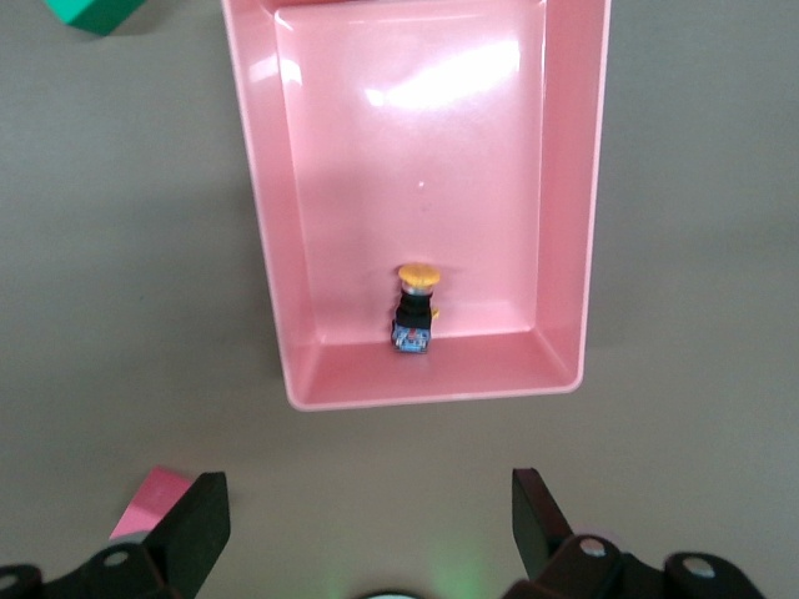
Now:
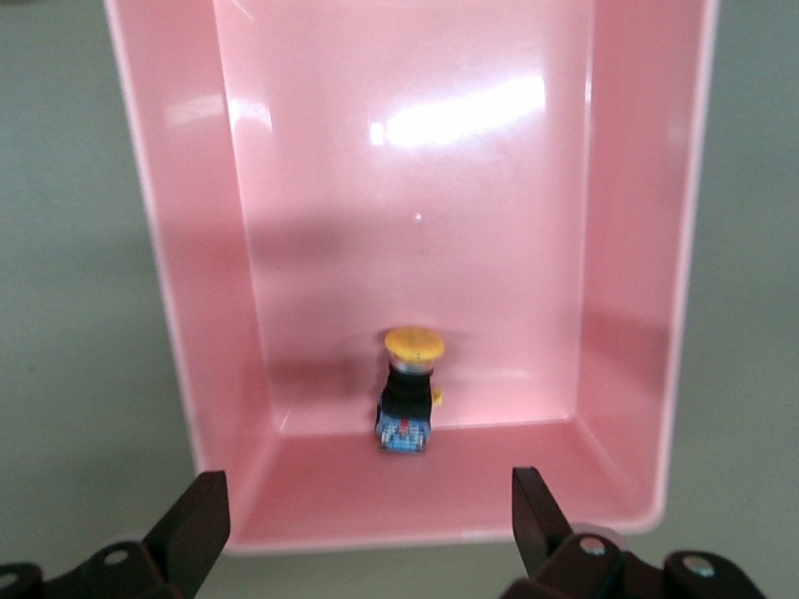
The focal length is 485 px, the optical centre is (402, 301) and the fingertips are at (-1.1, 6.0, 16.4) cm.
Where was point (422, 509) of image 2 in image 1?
[426, 384]
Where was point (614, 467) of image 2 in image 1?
[557, 357]
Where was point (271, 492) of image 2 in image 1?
[321, 378]
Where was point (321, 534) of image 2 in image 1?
[358, 399]
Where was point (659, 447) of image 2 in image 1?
[581, 337]
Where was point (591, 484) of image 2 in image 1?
[541, 369]
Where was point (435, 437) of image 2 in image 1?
[433, 342]
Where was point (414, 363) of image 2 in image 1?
[419, 288]
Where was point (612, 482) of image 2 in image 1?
[555, 367]
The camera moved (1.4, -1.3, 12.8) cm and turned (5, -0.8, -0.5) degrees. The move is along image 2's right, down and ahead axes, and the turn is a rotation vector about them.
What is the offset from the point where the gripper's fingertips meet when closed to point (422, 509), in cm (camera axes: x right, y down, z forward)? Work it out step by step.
Match in image 1: (426, 384)
Lens distortion: small
With the camera's turn undone = (426, 384) rotated by (-5, 0.8, 0.5) degrees = (432, 429)
Shift in y = 429 - 509 = -80 px
Pixels from centre = 429 - 301 = 128 px
Depth = (focal length * move down - pixels from centre * move ahead) / shift = (485 * (-1.3) - 128 * 12.8) / (-80) = (-630.5 - 1638.4) / (-80) = -2268.9 / (-80) = 28.4 cm
Right of the camera = (x - centre x) * depth / focal length = (422 - 402) * 28.4 / 485 = 1.2 cm
Down from the camera = (y - centre y) * depth / focal length = (509 - 301) * 28.4 / 485 = 12.2 cm
Offset = (right, down, depth) - fingertips = (1.2, 12.2, 28.4) - (-1.1, 6.0, 16.4) = (2.3, 6.2, 12.0) cm
Would the fingertips close on that exact spot? no
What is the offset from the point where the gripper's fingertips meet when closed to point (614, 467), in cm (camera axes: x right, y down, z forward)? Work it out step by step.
Match in image 1: (557, 357)
Lens distortion: small
With the camera's turn undone = (557, 357) rotated by (-5, 0.8, 0.5) degrees = (566, 402)
Shift in y = 402 - 467 = -65 px
Pixels from centre = 402 - 301 = 101 px
Depth = (focal length * move down - pixels from centre * move ahead) / shift = (485 * (-1.3) - 101 * 12.8) / (-65) = (-630.5 - 1292.8) / (-65) = -1923.3 / (-65) = 29.6 cm
Right of the camera ≈ 13.1 cm
Down from the camera ≈ 10.2 cm
Offset = (right, down, depth) - fingertips = (13.1, 10.2, 29.6) - (-1.1, 6.0, 16.4) = (14.2, 4.2, 13.2) cm
Would the fingertips close on that exact spot? no
